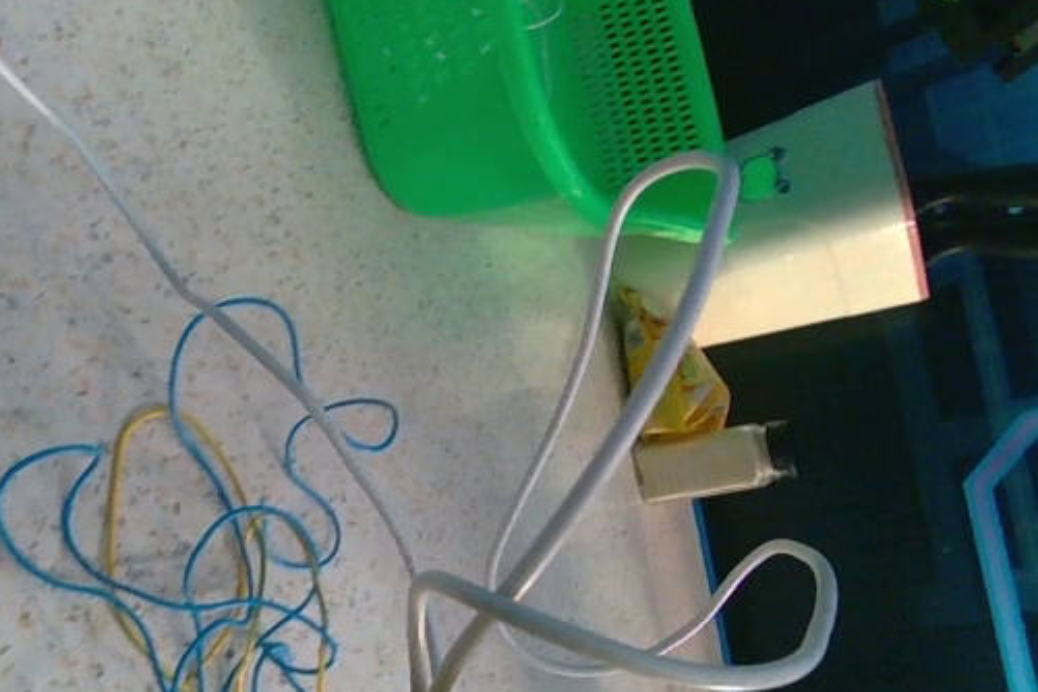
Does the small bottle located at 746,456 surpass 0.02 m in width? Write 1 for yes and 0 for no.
1

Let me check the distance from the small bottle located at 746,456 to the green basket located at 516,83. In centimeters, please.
Approximately 34.8 cm.

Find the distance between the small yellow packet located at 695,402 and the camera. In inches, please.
It's about 22.0 in away.

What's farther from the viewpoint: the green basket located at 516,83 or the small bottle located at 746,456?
The small bottle, I'd say.

